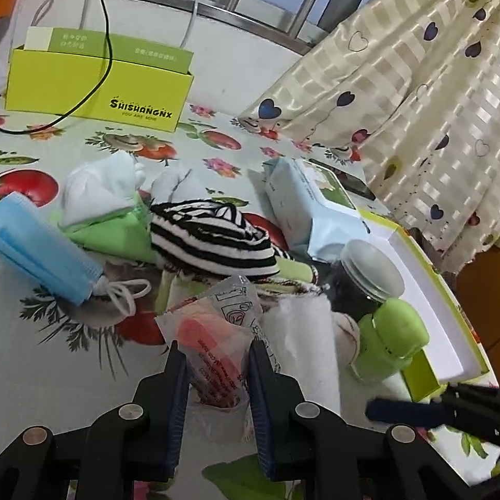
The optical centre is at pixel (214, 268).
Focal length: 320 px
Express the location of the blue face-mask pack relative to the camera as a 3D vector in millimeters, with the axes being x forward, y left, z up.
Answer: (162, 114, 20)
